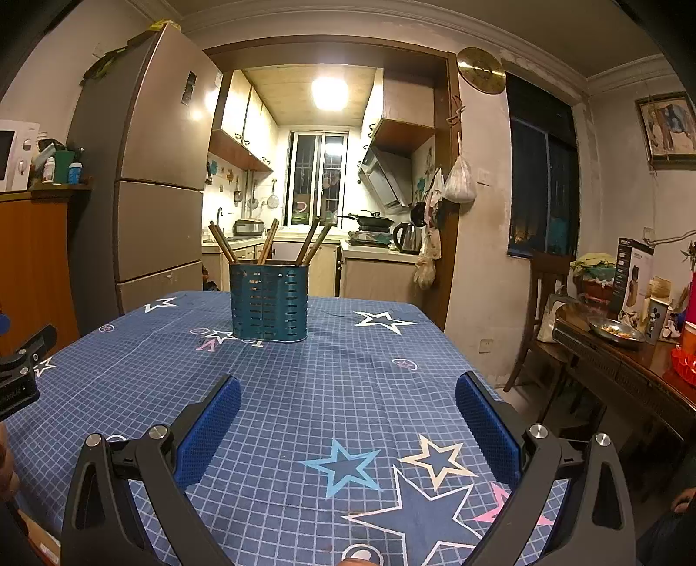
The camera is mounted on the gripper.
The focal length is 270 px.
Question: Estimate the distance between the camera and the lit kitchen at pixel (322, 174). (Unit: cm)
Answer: Around 337.3 centimeters

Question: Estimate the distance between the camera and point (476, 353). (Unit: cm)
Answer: Around 152.5 centimeters

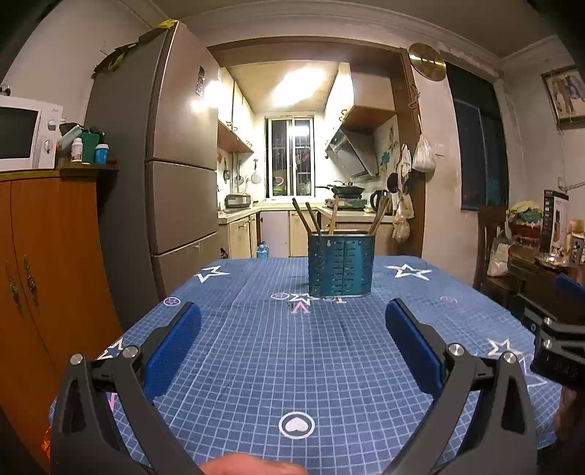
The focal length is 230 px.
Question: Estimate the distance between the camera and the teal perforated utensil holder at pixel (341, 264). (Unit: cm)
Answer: Around 47.1 centimeters

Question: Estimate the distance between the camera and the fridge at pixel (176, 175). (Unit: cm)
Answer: Around 79.9 centimeters

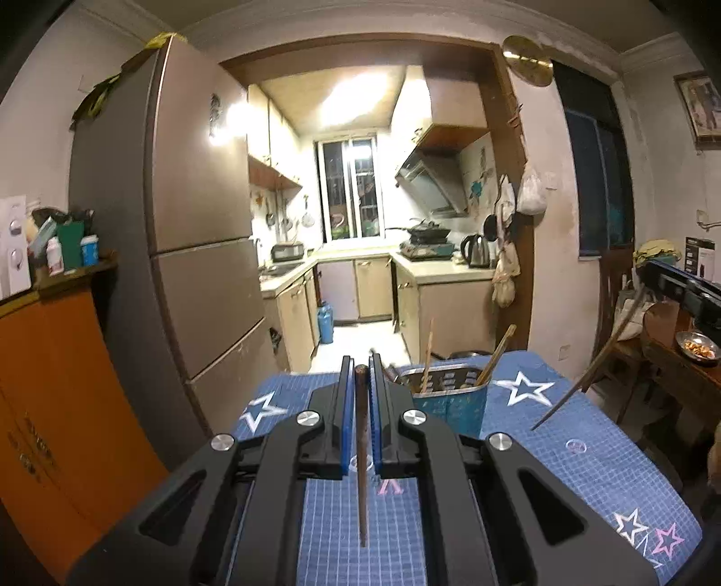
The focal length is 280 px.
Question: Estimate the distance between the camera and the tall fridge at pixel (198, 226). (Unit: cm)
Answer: Around 70.5 centimeters

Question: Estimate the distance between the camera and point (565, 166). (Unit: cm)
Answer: Around 108.7 centimeters

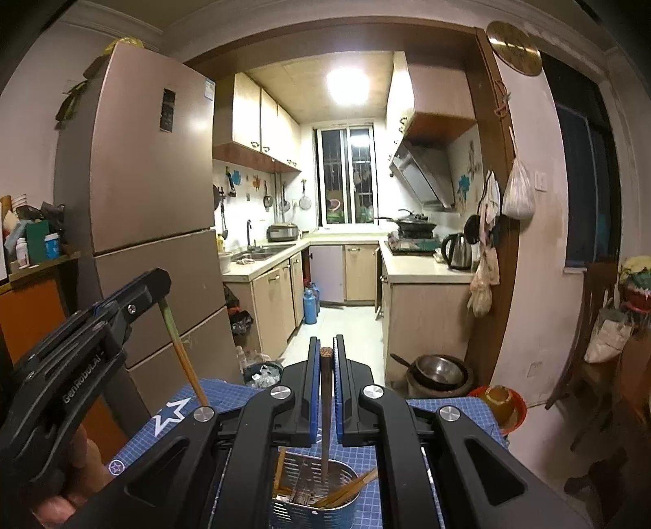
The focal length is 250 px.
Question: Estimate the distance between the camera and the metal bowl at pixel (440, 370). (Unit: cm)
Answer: Around 125.9 centimeters

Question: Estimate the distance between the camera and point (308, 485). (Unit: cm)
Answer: Around 26.4 centimeters

